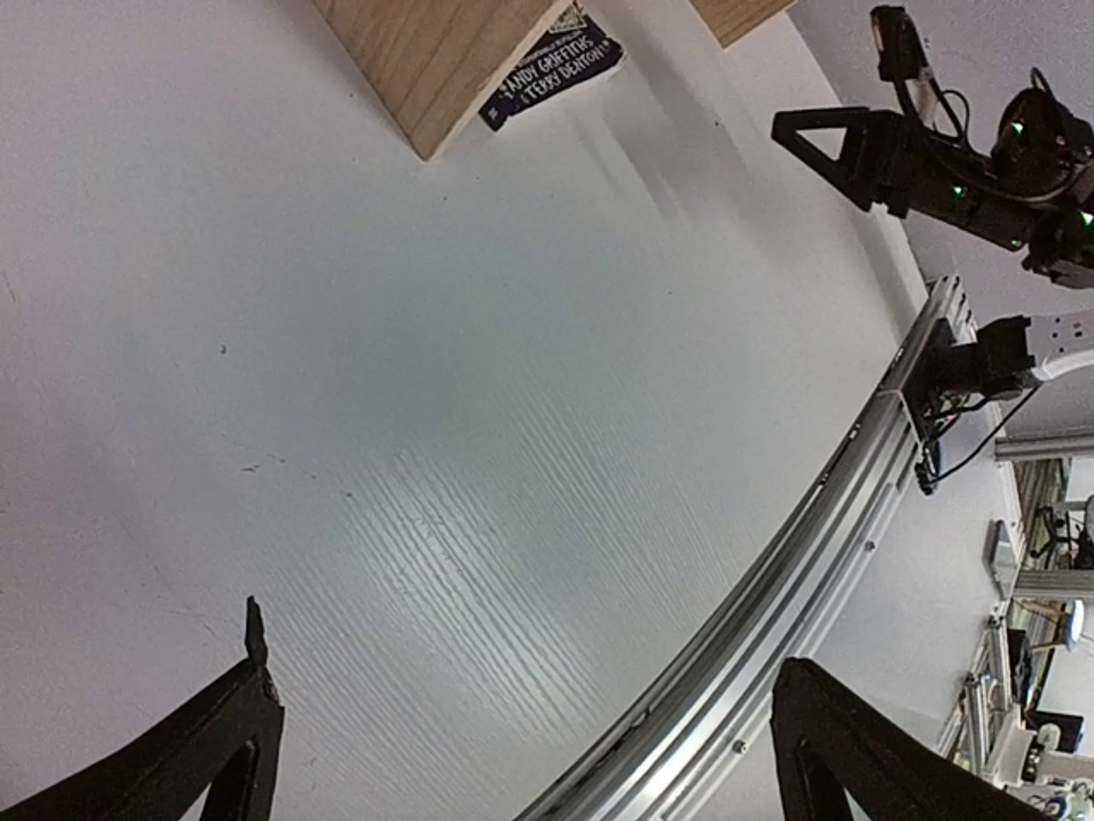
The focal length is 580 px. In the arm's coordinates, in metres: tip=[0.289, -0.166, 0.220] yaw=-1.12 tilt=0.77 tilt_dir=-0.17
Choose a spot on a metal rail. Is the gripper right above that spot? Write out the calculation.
Metal rail: pixel (681, 736)
Spot straight below the gripper: (323, 561)
Gap right in the picture: about 0.242 m
Gap up in the picture: about -0.143 m
Picture right, in the arm's axes = (cos(yaw), sin(yaw)) = (cos(-1.12), sin(-1.12)) = (0.436, -0.900)
Picture up, in the arm's axes = (-sin(yaw), cos(yaw)) = (0.900, 0.436)
Move = gap right * picture right + gap up * picture up = 0.242 * (0.436, -0.900) + (-0.143) * (0.900, 0.436) = (-0.023, -0.280) m
Goal = tip + move = (0.289, -0.166) + (-0.023, -0.280) = (0.266, -0.446) m
Distance to move = sqrt((-0.023)^2 + (-0.280)^2) = 0.281 m
Lined up (within 0.02 m)? 0.281 >= 0.02, so no
